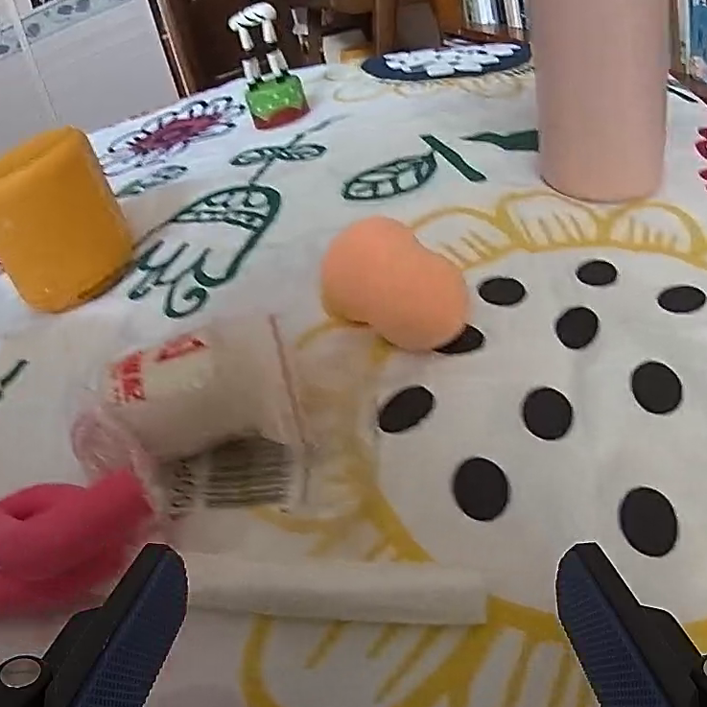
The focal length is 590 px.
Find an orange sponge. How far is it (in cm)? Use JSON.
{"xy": [391, 288], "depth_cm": 18.8}
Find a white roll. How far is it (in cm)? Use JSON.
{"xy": [190, 417], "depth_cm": 16.3}
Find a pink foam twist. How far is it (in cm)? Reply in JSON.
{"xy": [46, 532], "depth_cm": 12.6}
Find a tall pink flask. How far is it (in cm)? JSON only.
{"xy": [598, 34], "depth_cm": 19.8}
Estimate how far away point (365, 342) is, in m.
0.210
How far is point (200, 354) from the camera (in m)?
0.166
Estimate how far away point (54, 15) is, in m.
2.528
